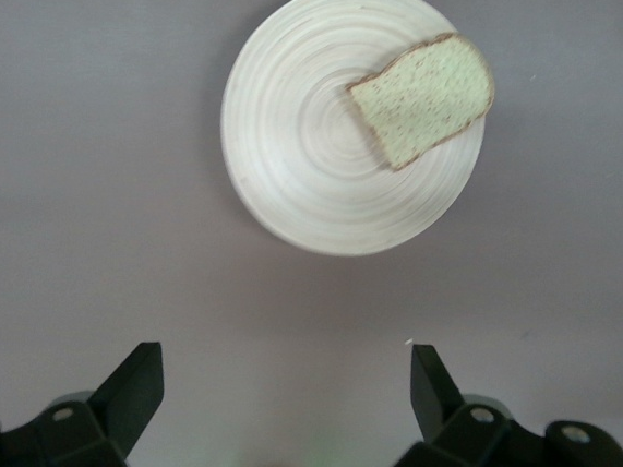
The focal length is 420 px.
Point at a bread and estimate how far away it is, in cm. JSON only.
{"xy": [434, 90], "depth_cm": 46.9}
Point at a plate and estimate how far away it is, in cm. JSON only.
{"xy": [311, 175], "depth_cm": 51.3}
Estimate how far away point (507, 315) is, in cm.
63.1
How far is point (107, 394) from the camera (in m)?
0.116
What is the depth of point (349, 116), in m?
0.504
